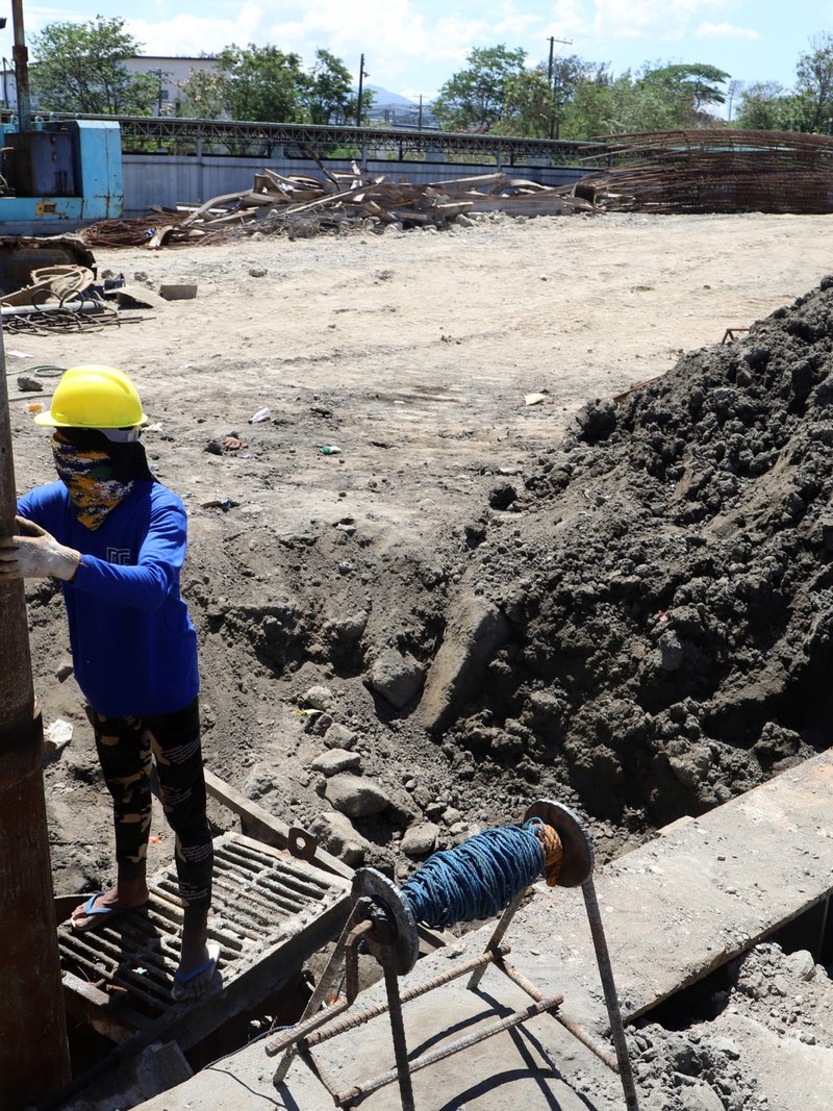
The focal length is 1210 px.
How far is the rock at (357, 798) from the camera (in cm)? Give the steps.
Opposite edges: (324, 791), (389, 805)
Physical span ≈ 29.1 cm
Apparent span = √((389 − 324)² + (805 − 791)²) = 66 px
Distance from the camera = focal length × physical span / apparent span = 1210 × 29.1 / 66 = 533.5 cm
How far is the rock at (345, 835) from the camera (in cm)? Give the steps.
Opposite edges: (318, 817), (363, 862)
Physical span ≈ 25.9 cm
Apparent span = √((363 − 318)² + (862 − 817)²) = 64 px
Distance from the camera = focal length × physical span / apparent span = 1210 × 25.9 / 64 = 489.7 cm
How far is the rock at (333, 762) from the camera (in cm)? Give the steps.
Opposite edges: (311, 766), (361, 757)
Physical span ≈ 23.1 cm
Apparent span = √((361 − 311)² + (766 − 757)²) = 51 px
Distance from the camera = focal length × physical span / apparent span = 1210 × 23.1 / 51 = 548.1 cm
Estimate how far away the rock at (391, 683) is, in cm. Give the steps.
Opposite edges: (375, 658), (418, 694)
Physical span ≈ 27.5 cm
Apparent span = √((418 − 375)² + (694 − 658)²) = 56 px
Distance from the camera = focal length × physical span / apparent span = 1210 × 27.5 / 56 = 594.2 cm
